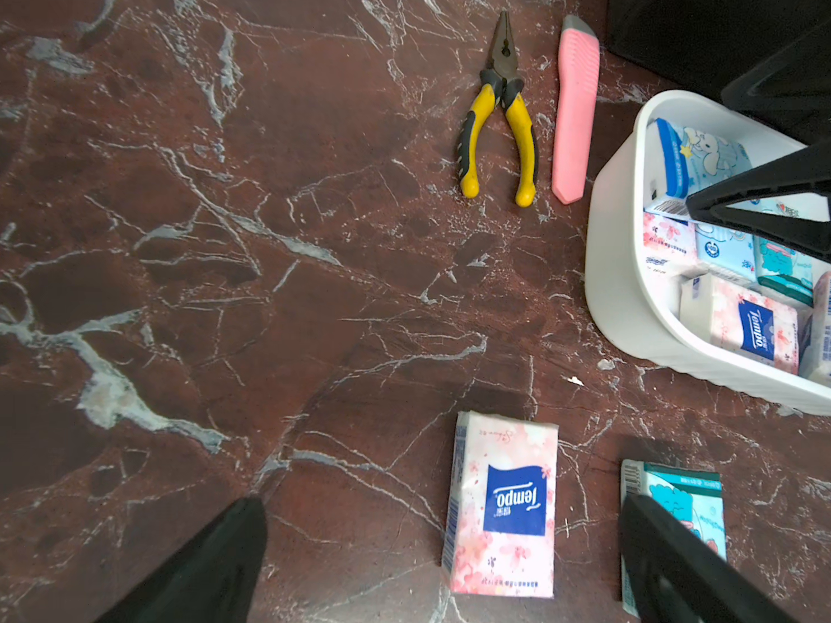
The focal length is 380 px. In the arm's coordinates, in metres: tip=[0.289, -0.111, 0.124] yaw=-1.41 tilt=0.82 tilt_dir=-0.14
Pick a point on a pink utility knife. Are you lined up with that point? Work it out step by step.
Pink utility knife: at (578, 50)
Where the gripper would land if lowered straight down: (377, 466)
Error right in the picture ≈ 0.142 m
Error up in the picture ≈ 0.285 m
Picture right, in the arm's axes = (cos(yaw), sin(yaw)) = (cos(-1.41), sin(-1.41)) = (0.160, -0.987)
Picture up, in the arm's axes = (-sin(yaw), cos(yaw)) = (0.987, 0.160)
Move = error right * picture right + error up * picture up = 0.142 * (0.160, -0.987) + 0.285 * (0.987, 0.160) = (0.304, -0.095) m
New position = tip + move = (0.289, -0.111) + (0.304, -0.095) = (0.593, -0.206) m
Length of the move = sqrt(0.304^2 + (-0.095)^2) = 0.318 m
Lined up (within 0.02 m)? 0.318 >= 0.02, so no
